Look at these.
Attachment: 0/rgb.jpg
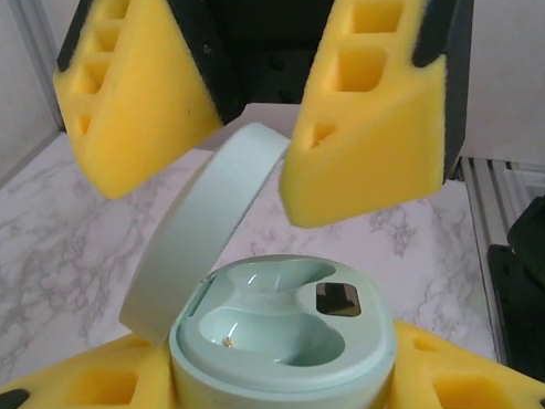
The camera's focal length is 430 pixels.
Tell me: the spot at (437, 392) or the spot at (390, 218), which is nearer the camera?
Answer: The spot at (437, 392)
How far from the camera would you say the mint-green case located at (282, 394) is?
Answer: 5.7cm
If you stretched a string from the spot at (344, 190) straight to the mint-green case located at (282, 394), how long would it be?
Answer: 4.3cm
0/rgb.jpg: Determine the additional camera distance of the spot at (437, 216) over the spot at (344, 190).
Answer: 52.4cm
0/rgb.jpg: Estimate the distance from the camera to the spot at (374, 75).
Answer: 8.7cm
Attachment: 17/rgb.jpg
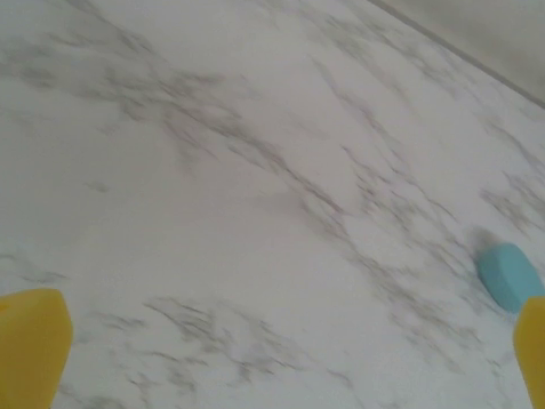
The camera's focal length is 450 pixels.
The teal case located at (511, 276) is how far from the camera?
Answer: 34.5cm
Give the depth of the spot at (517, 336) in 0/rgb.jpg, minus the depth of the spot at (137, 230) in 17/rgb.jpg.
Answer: 20.3cm
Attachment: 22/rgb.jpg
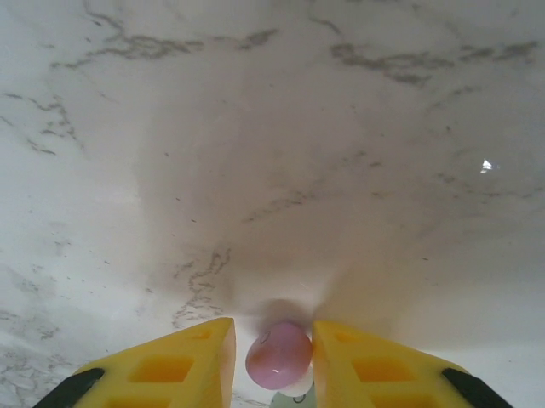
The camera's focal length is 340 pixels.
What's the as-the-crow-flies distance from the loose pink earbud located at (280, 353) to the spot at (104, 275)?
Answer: 5.9cm
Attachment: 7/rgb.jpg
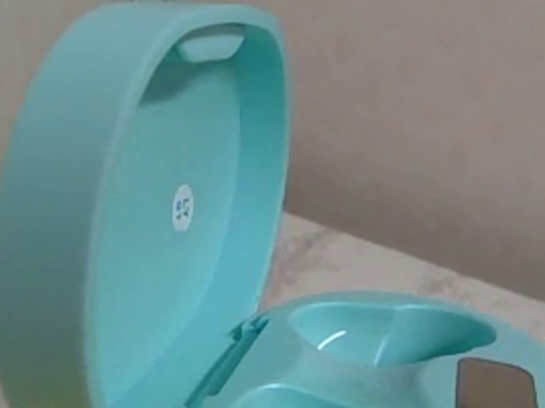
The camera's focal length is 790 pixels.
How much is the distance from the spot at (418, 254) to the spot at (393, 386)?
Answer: 75.0cm
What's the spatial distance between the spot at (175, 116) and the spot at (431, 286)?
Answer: 63.2cm
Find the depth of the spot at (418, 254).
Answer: 81.6cm
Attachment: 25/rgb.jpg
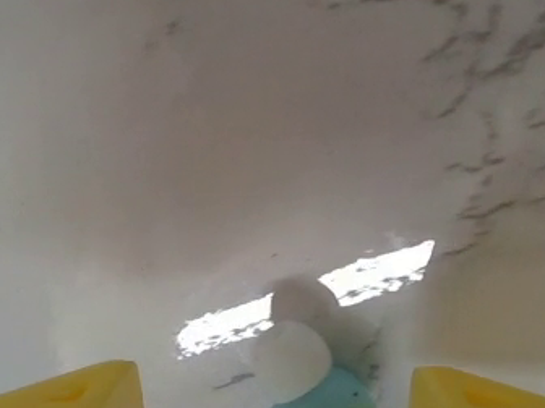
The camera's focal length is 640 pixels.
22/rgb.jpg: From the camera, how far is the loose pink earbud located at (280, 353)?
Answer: 8.7cm
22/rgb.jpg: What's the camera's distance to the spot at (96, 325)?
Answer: 12.2cm
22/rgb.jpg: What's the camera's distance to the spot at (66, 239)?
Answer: 9.8cm
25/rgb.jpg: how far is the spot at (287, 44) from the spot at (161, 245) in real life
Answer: 4.0cm
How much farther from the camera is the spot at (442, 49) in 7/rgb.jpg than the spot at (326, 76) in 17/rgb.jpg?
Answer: 36.0cm
